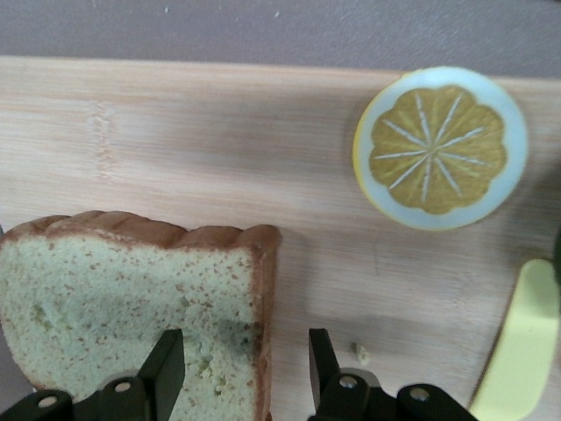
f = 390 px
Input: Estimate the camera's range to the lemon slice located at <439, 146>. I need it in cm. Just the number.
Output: 13.8
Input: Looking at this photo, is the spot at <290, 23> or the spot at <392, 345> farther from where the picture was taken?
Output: spot at <392, 345>
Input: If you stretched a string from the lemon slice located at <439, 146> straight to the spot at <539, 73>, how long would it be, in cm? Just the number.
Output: 4.3
